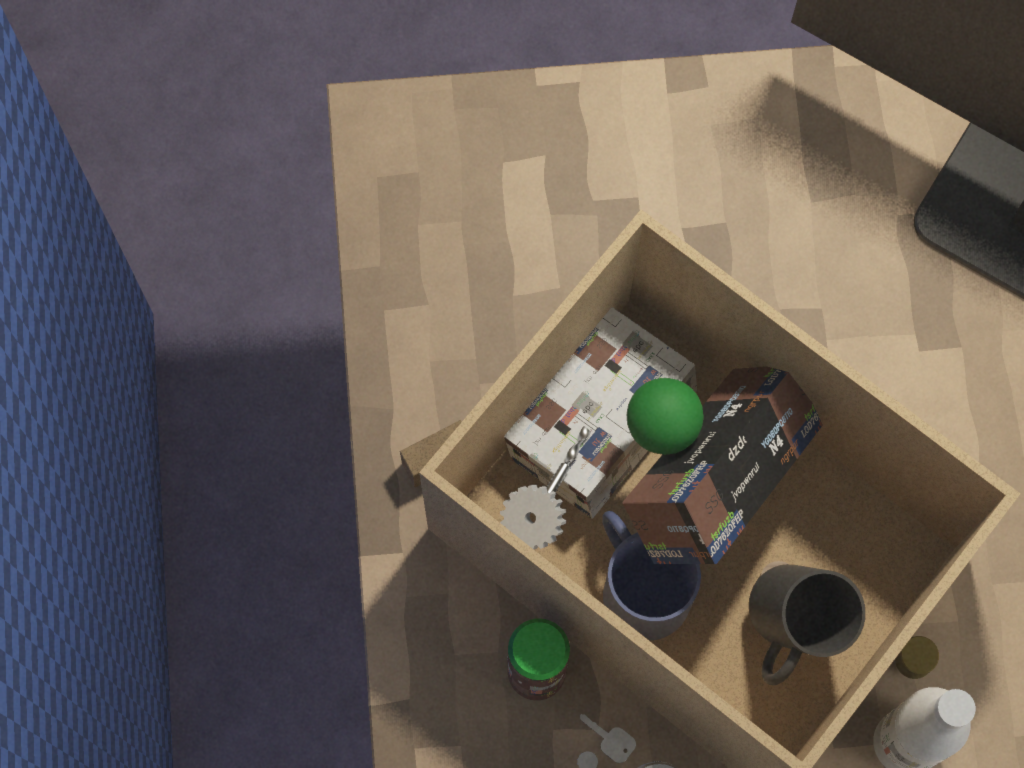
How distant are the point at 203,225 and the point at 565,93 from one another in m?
0.84

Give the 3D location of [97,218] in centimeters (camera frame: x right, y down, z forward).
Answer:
(-45.7, -18.2, 244.5)

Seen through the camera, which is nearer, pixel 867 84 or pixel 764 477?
pixel 764 477

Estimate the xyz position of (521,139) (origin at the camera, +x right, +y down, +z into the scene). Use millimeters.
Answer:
(9, -239, 2164)

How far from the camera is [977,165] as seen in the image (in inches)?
84.57

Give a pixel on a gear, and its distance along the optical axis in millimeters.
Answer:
(544, 513), 1957 millimeters

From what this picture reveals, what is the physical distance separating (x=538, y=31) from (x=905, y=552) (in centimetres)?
115.3

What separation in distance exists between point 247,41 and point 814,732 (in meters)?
1.38

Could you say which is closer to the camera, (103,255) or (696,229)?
(696,229)

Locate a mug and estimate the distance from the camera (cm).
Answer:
(646,584), 203.6 cm

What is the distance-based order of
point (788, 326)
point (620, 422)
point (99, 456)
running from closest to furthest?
point (788, 326) → point (620, 422) → point (99, 456)

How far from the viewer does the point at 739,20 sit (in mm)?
2966

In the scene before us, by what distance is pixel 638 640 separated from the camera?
1807 millimetres

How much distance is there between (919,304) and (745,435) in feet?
0.99

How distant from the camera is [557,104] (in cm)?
217.5

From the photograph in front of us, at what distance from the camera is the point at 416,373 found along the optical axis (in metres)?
2.10

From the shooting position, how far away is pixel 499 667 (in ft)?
6.63

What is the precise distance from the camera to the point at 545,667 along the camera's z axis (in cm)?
188.7

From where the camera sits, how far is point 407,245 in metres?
2.13
